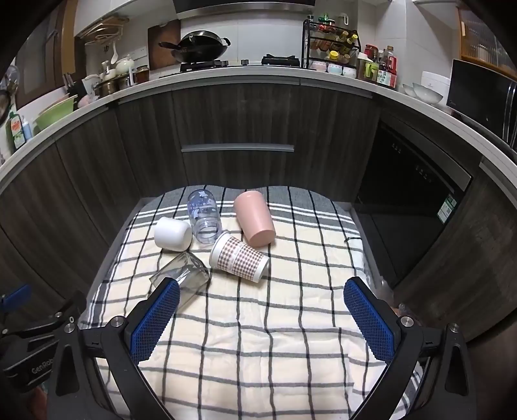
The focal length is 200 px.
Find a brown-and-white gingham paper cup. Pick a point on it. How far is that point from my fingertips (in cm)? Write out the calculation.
Where the fingertips would meet: pixel (263, 276), depth ≈ 12.9 cm
Brown-and-white gingham paper cup: pixel (230, 256), depth ≈ 33.4 cm
Ahead = object depth − fingertip depth = 33.4 − 12.9 = 20.5 cm
Right of the fingertips ≈ -5.4 cm
Down from the fingertips ≈ 2.2 cm
Total distance = √(ahead² + right² + down²) = √(20.5² + (-5.4)² + 2.2²) = 21.3 cm
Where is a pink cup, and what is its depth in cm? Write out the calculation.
Pixel: (254, 216)
Edge pixels: (244, 192), (265, 244)
Apparent size = √((265 − 244)² + (244 − 192)²) = 56 px
Real size ≈ 12.1 cm
Distance from the camera = focal length × real size ÷ apparent size = 200 × 12.1 ÷ 56 = 43.2 cm
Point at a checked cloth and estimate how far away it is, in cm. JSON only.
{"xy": [275, 347], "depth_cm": 27.0}
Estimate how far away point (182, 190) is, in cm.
56.6
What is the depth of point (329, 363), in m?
0.24
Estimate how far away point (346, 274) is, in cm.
37.0
